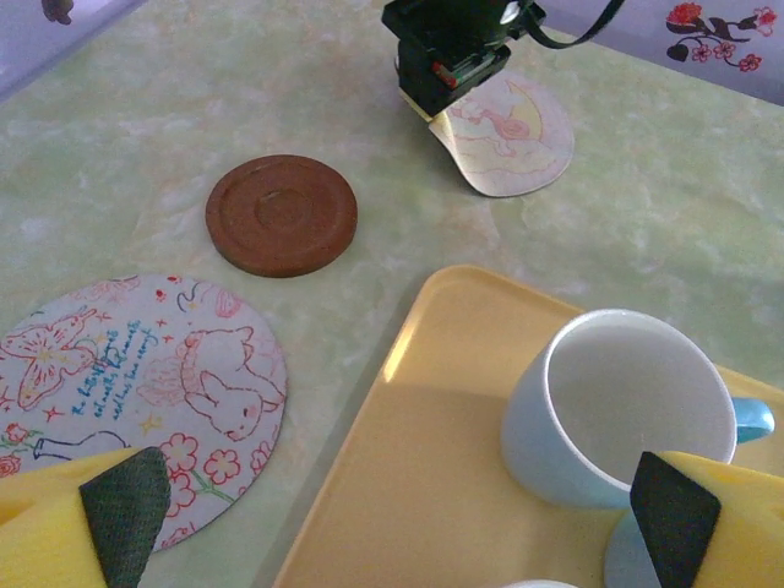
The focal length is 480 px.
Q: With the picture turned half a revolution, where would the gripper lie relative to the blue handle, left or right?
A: right
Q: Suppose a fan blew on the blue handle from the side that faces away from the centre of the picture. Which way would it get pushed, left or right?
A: left
